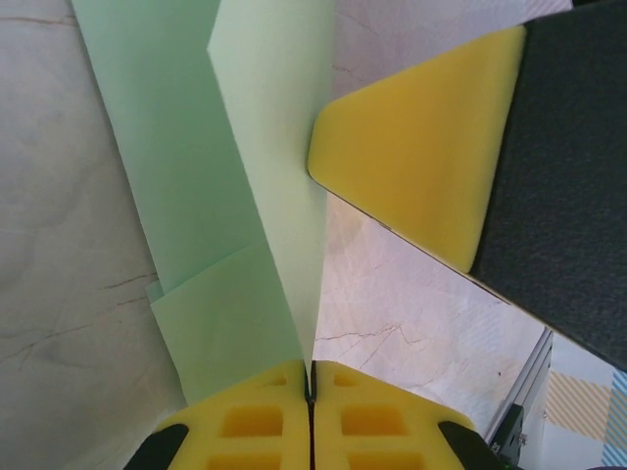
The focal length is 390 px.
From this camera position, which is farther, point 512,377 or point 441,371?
point 512,377

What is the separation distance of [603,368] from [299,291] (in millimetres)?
626

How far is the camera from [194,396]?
9.2 centimetres

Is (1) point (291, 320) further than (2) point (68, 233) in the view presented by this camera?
Yes

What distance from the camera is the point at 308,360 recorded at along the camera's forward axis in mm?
87

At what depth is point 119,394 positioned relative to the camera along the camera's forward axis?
0.264 feet

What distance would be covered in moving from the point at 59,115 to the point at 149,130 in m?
0.015

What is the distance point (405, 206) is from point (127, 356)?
0.065m

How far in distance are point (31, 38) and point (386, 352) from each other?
159mm

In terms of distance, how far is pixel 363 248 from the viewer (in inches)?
5.76

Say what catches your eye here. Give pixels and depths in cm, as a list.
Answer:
- green paper (196, 176): 8.3 cm

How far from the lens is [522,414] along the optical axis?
0.400 metres

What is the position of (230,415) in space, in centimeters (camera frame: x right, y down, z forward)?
(-1.4, 3.2, 6.8)

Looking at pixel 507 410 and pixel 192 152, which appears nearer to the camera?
pixel 192 152

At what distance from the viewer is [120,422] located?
81mm

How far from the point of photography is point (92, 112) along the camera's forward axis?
0.071 metres

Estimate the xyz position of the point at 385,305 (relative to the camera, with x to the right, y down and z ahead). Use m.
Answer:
(0.033, 0.030, 0.165)

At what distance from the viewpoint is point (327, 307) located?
5.26 inches
